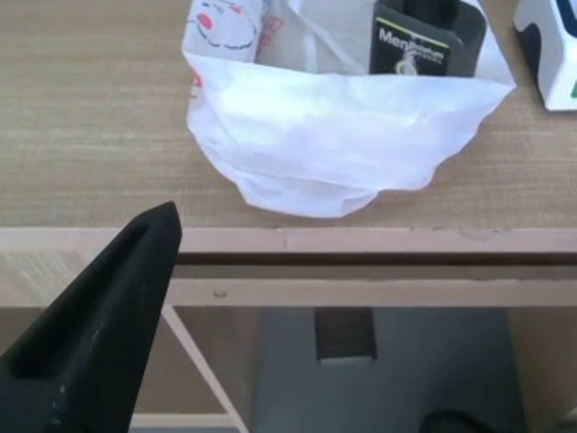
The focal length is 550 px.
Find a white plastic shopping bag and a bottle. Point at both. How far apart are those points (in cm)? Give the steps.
White plastic shopping bag: pixel (322, 133), depth ≈ 31.7 cm
Bottle: pixel (428, 30), depth ≈ 31.3 cm
Gap in the image plane ≈ 8.5 cm
Depth gap = 31.7 - 31.3 = 0.4 cm
Distance = √(gap in the image plane² + depth gap²) = √(8.5² + 0.4²) = 8.5 cm
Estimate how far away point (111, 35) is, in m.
0.455
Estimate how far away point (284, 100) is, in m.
0.304
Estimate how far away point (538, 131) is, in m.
0.405
